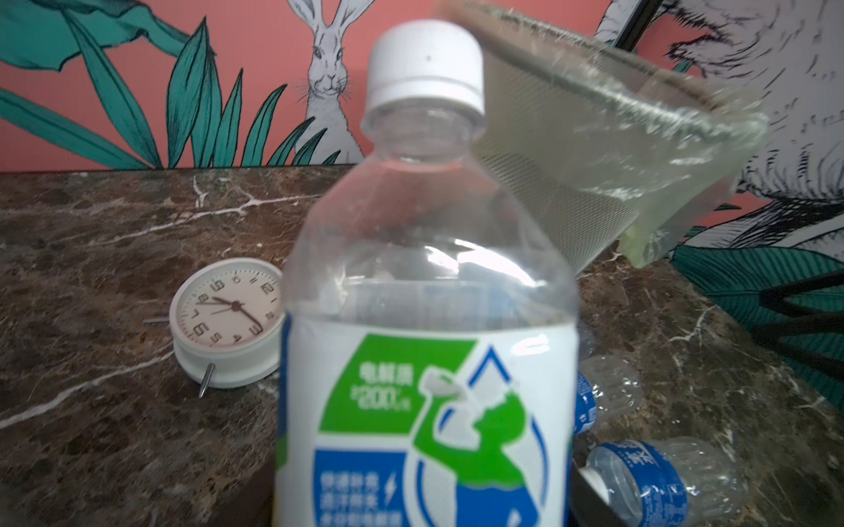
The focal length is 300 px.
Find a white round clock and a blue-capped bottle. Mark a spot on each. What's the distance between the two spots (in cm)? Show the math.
White round clock: pixel (227, 312), depth ≈ 28.2 cm
Blue-capped bottle: pixel (608, 377), depth ≈ 31.8 cm
Gap in the image plane ≈ 39.4 cm
Depth gap = 31.8 - 28.2 = 3.6 cm
Straight-line distance = √(gap in the image plane² + depth gap²) = √(39.4² + 3.6²) = 39.6 cm
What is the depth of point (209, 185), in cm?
44.5
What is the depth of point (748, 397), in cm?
42.8
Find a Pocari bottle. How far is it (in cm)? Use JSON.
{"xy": [666, 484], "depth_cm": 25.5}
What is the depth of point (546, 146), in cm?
21.0
